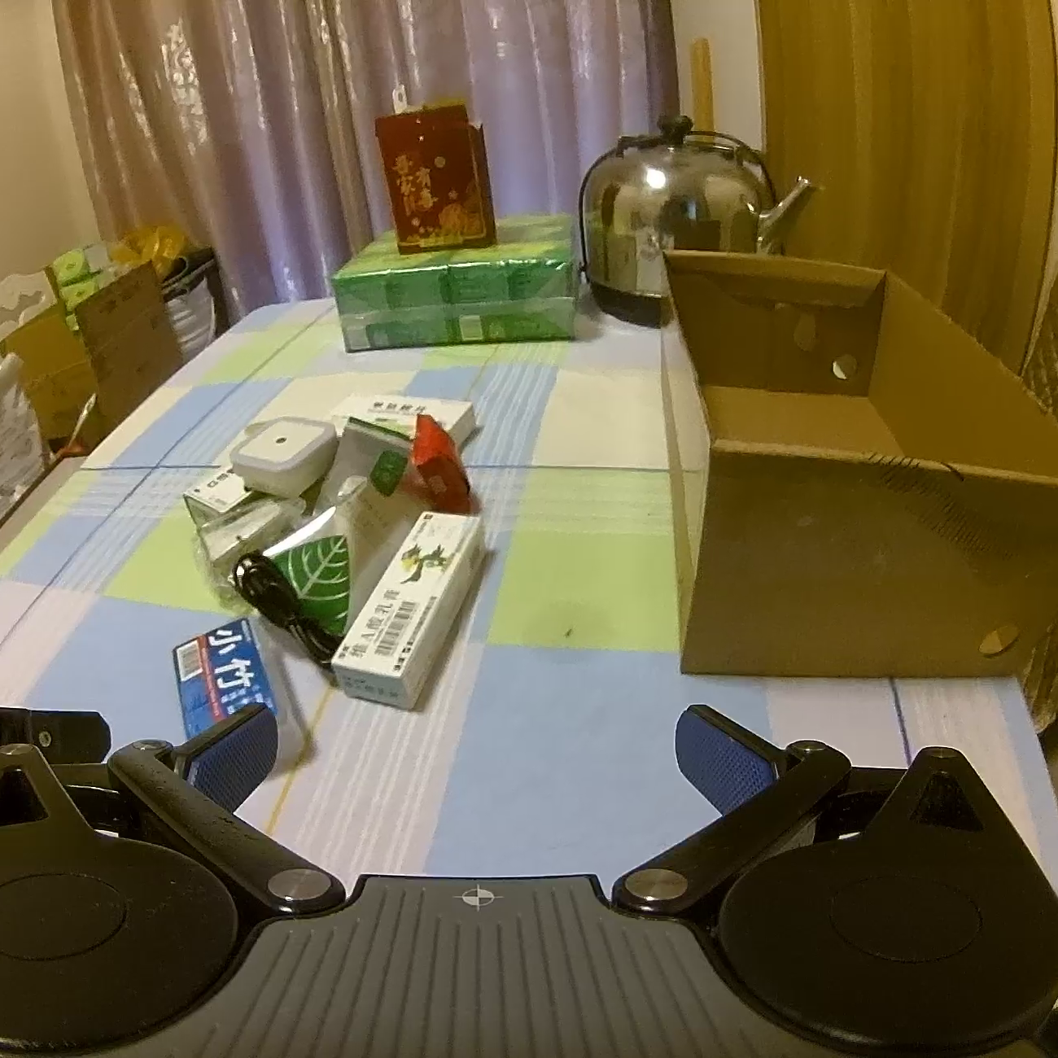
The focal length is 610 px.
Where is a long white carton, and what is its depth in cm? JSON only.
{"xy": [414, 605], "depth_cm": 30.9}
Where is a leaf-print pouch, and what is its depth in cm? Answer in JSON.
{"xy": [316, 573], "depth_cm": 32.8}
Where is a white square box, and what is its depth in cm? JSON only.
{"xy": [281, 443], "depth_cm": 40.5}
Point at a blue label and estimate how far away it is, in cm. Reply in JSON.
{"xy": [225, 676], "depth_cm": 27.4}
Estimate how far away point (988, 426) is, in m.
0.272
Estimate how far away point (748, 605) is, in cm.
25.0
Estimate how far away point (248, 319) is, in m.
0.819
